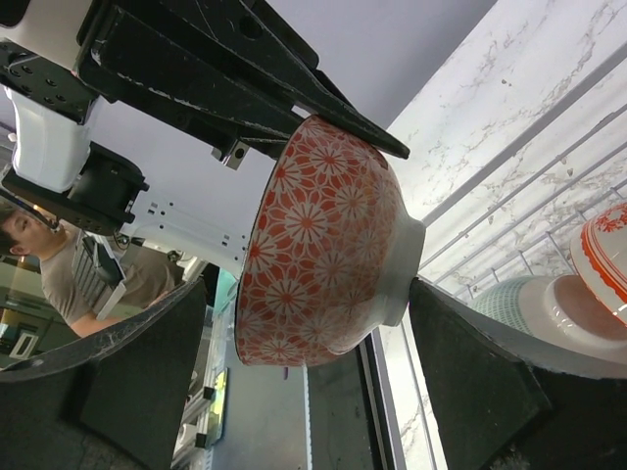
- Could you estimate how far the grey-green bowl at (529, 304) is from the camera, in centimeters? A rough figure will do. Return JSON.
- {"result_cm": 23}
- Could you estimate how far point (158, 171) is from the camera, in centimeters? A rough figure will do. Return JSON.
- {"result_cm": 84}
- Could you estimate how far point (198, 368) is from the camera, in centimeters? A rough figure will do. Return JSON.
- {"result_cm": 104}
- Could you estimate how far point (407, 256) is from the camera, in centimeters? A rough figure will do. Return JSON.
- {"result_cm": 15}
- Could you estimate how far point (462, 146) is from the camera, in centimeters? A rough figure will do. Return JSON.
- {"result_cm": 52}
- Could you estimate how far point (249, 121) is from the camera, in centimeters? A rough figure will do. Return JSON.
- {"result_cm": 16}
